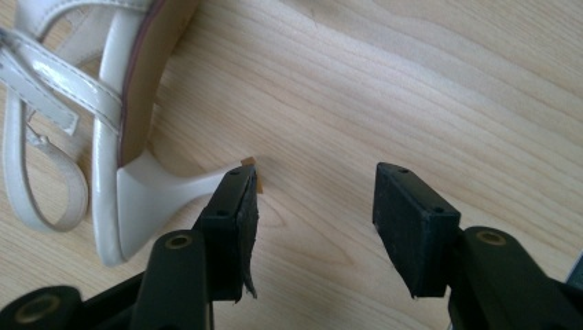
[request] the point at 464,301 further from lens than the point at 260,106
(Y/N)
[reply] N
